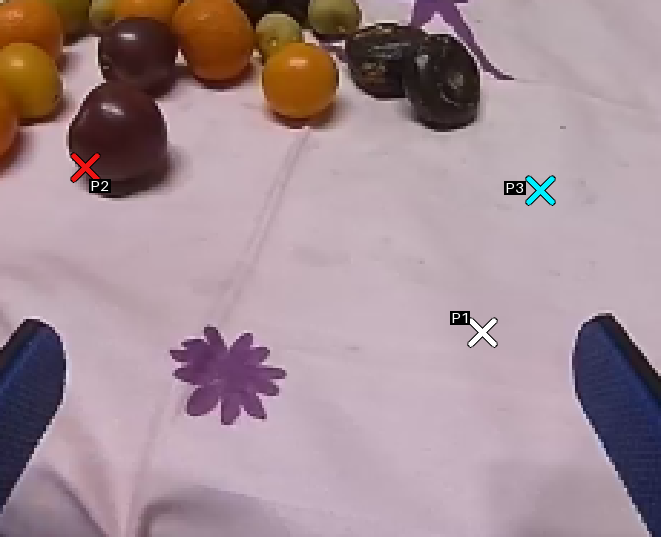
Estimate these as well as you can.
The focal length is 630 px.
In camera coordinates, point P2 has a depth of 23.7 centimeters.
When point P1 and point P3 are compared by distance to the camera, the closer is point P1.
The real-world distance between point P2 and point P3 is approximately 18.6 centimeters.
